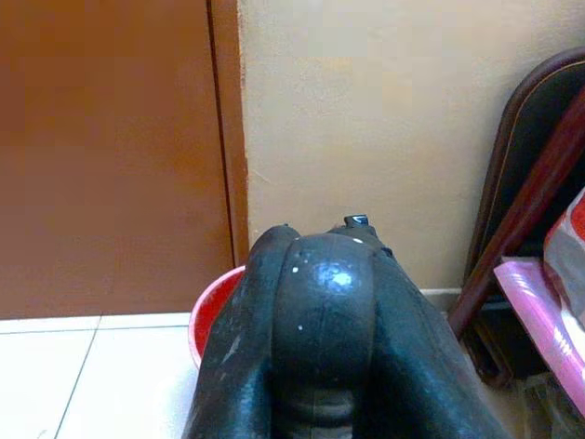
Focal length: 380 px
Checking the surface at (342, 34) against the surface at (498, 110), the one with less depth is the surface at (342, 34).
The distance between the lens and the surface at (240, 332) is 61 millimetres.
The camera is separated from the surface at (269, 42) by 532 millimetres.
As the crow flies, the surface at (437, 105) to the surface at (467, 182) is 183 millimetres.
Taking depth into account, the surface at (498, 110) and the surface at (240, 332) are 688 millimetres apart.
